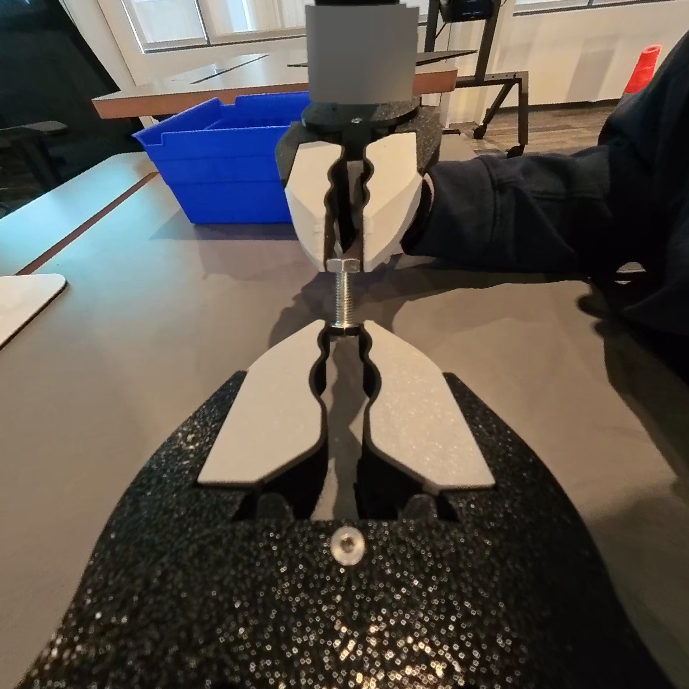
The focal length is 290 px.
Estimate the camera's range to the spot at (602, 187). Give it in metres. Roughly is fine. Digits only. 0.22
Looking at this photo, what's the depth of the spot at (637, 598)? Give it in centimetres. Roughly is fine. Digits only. 12
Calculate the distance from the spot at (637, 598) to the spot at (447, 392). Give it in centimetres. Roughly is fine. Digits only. 13
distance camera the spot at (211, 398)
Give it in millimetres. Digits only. 85
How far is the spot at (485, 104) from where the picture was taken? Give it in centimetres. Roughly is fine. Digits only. 299
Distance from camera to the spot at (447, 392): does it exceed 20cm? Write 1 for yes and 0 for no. 0
